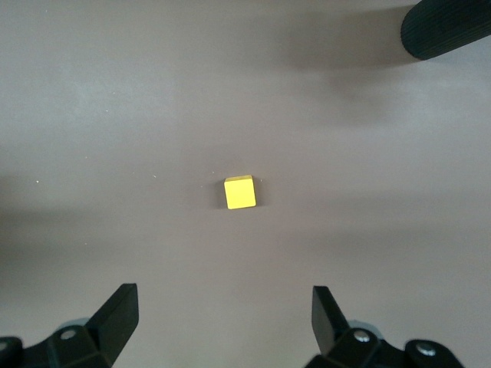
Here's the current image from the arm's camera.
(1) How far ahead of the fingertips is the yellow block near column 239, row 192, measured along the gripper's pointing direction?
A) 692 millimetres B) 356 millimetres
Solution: B
